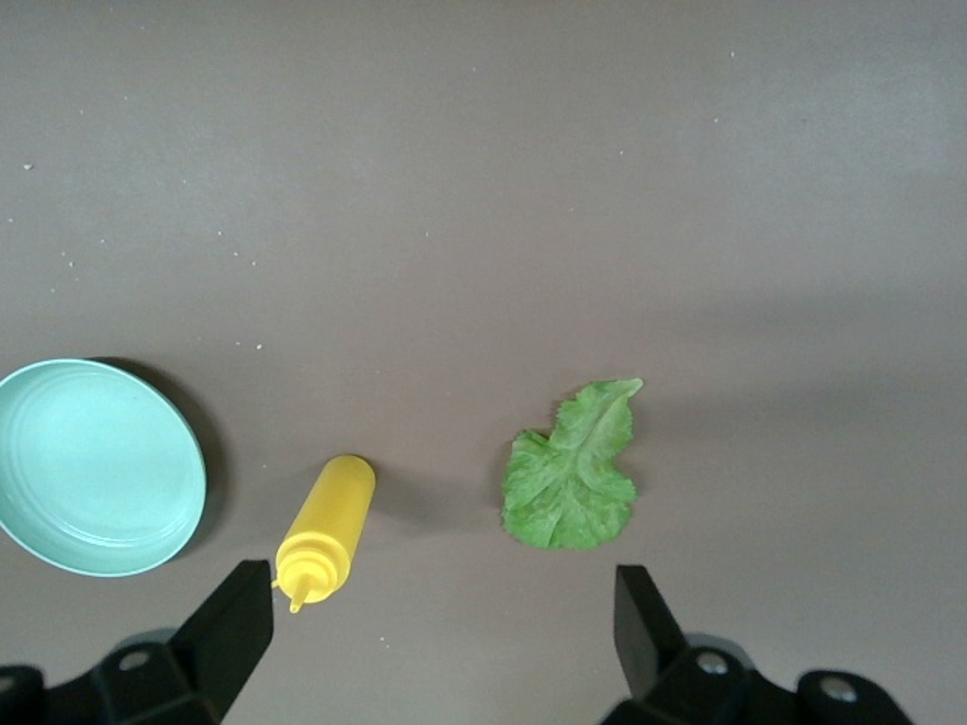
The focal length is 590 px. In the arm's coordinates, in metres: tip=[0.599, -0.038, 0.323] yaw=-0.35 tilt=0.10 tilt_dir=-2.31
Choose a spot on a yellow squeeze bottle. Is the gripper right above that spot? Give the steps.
Yellow squeeze bottle: at (313, 558)
Going straight down, the gripper lands at: (484, 354)
Gap right in the picture ≈ -0.102 m
Gap up in the picture ≈ -0.097 m
Picture right, in the arm's axes = (cos(yaw), sin(yaw)) = (cos(-0.35), sin(-0.35)) = (0.939, -0.343)
Picture up, in the arm's axes = (-sin(yaw), cos(yaw)) = (0.343, 0.939)
Move = gap right * picture right + gap up * picture up = -0.102 * (0.939, -0.343) + (-0.097) * (0.343, 0.939) = (-0.129, -0.056) m
New position = tip + move = (0.599, -0.038) + (-0.129, -0.056) = (0.470, -0.094) m
Distance to move = sqrt((-0.129)^2 + (-0.056)^2) = 0.141 m
Lined up (within 0.02 m)? 0.141 >= 0.02, so no
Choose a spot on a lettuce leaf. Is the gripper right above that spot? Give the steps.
Lettuce leaf: at (568, 499)
Going straight down, the gripper lands at: (484, 354)
Gap right in the picture ≈ 0.070 m
Gap up in the picture ≈ -0.126 m
Picture right, in the arm's axes = (cos(yaw), sin(yaw)) = (cos(-0.35), sin(-0.35)) = (0.939, -0.343)
Picture up, in the arm's axes = (-sin(yaw), cos(yaw)) = (0.343, 0.939)
Move = gap right * picture right + gap up * picture up = 0.070 * (0.939, -0.343) + (-0.126) * (0.343, 0.939) = (0.023, -0.142) m
New position = tip + move = (0.599, -0.038) + (0.023, -0.142) = (0.622, -0.180) m
Distance to move = sqrt(0.023^2 + (-0.142)^2) = 0.144 m
Lined up (within 0.02 m)? 0.144 >= 0.02, so no
